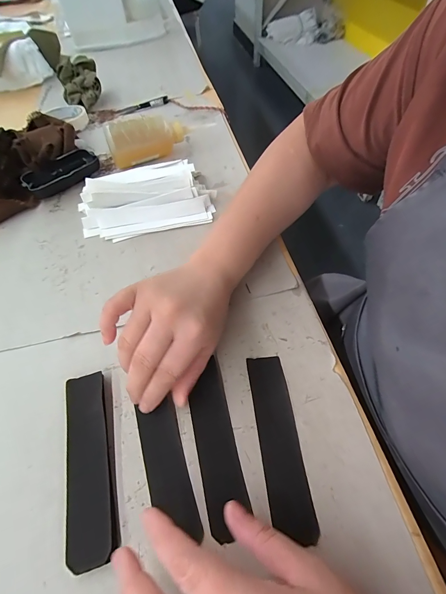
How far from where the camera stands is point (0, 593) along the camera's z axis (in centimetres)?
21.0

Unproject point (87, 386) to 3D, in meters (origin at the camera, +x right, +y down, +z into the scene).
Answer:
(-0.125, 0.082, 0.286)

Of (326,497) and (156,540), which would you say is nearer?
(156,540)

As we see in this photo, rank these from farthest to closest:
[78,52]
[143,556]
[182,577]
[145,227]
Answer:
1. [78,52]
2. [145,227]
3. [143,556]
4. [182,577]

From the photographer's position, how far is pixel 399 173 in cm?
23.0

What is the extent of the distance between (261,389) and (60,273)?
0.275 metres

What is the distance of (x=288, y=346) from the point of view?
0.301m

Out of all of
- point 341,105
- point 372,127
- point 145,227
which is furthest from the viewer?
point 145,227

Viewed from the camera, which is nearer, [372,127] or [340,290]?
[372,127]

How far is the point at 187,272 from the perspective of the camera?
28.0 cm

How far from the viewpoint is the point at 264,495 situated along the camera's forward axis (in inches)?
9.07

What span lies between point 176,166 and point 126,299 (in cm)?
25.2

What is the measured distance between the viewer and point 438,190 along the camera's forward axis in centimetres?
20.3

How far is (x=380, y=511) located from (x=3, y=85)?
97.1 centimetres

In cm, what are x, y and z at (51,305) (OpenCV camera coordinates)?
(-19.1, 0.9, 34.5)

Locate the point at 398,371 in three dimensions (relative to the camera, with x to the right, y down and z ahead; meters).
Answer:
(0.122, 0.052, 0.215)

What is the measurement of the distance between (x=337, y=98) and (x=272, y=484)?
34.4 cm

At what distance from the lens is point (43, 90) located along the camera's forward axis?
2.321ft

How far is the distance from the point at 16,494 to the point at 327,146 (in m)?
0.409

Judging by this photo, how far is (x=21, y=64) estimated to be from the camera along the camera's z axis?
0.667 meters

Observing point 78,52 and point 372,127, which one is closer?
point 372,127

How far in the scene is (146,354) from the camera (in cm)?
24.0

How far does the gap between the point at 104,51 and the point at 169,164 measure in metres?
0.674
